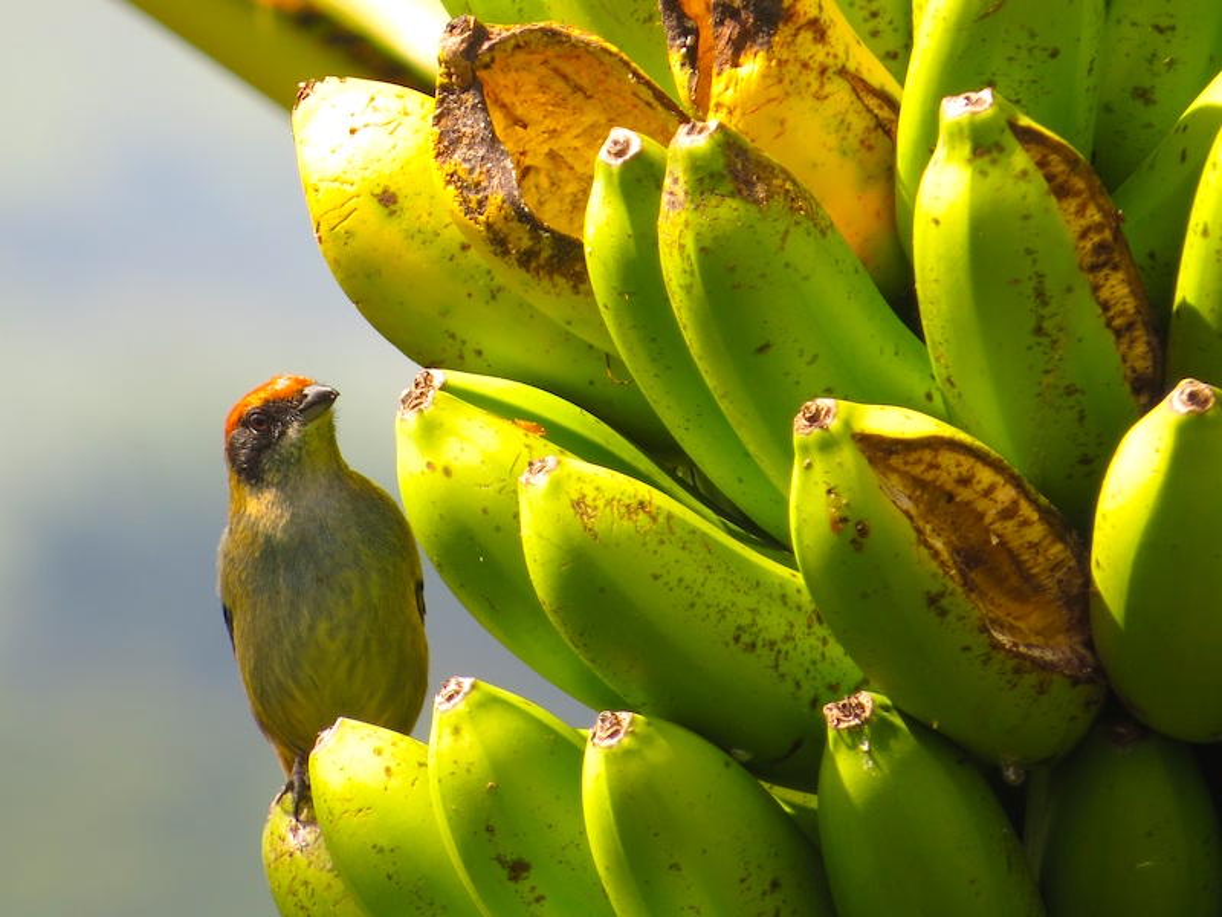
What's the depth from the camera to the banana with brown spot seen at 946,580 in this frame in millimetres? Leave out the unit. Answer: 612
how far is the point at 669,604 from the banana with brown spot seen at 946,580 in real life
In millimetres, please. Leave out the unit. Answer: 94
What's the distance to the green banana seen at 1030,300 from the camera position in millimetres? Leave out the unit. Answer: 635
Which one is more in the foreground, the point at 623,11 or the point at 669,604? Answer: point at 669,604
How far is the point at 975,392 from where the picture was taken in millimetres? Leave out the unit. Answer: 655
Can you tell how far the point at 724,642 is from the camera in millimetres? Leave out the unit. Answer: 678
